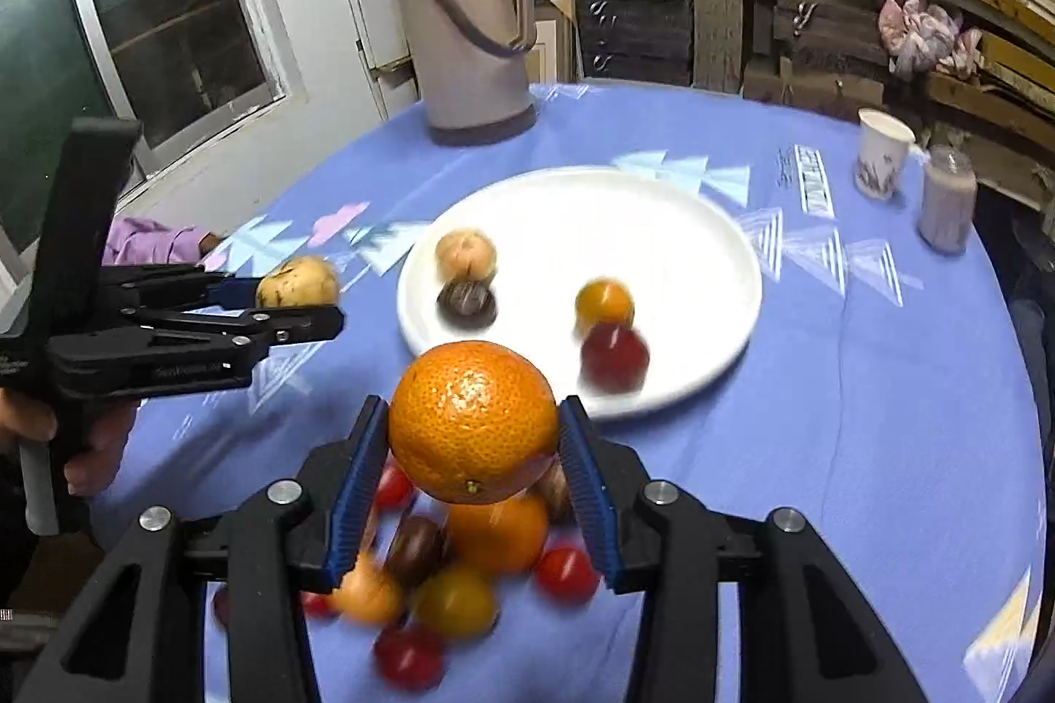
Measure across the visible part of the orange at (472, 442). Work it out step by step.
Actual size: about 4.6 cm
Edges: (472, 341), (472, 504)
Size in the image = 504 - 341 = 163 px
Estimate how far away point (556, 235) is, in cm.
37.4
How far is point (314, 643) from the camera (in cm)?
16.8
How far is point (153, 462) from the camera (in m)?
0.273
